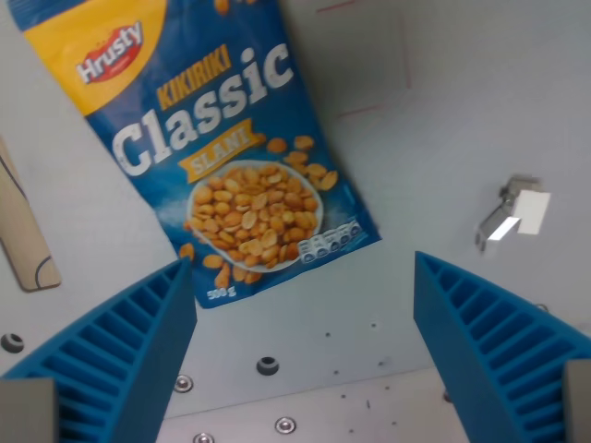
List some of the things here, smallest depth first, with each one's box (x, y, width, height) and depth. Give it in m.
blue peanut bag: [8, 0, 372, 308]; 0.330 m
small metal bracket: [476, 175, 74, 78]; 0.376 m
wooden board: [0, 138, 61, 153]; 0.408 m

